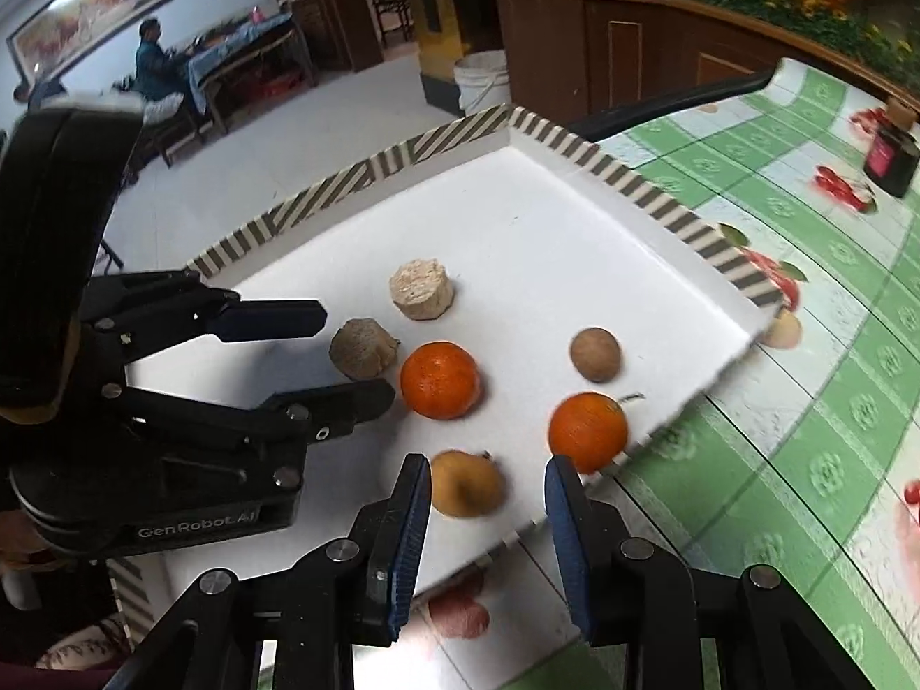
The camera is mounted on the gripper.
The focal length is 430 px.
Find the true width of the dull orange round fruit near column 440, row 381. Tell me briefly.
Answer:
Close to 1.3 in.
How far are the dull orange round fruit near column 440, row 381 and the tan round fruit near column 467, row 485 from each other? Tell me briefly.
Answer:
Straight line: 1.7 in.
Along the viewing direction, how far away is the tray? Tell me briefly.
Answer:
Estimated at 9.3 in.
